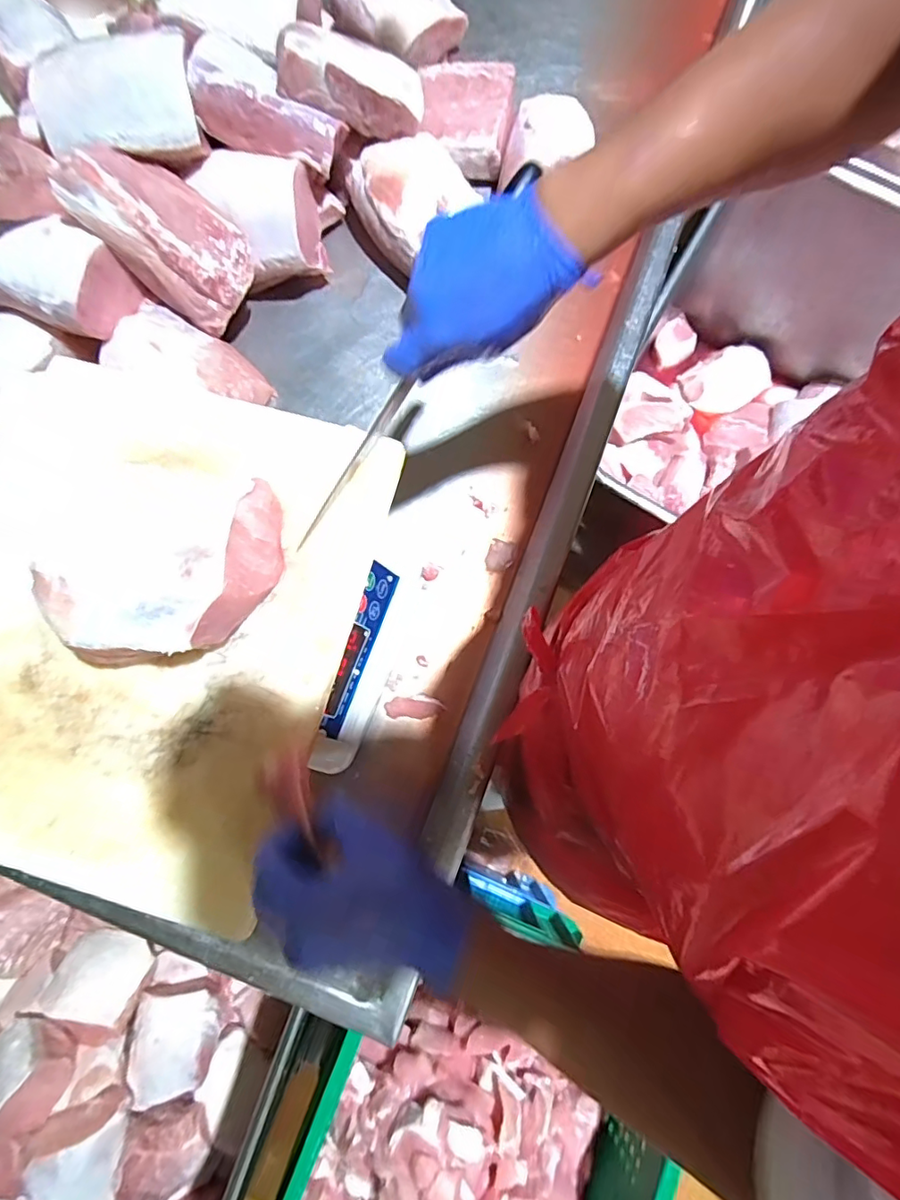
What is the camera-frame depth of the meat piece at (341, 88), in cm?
61.8
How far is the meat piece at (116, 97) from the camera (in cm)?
57.7
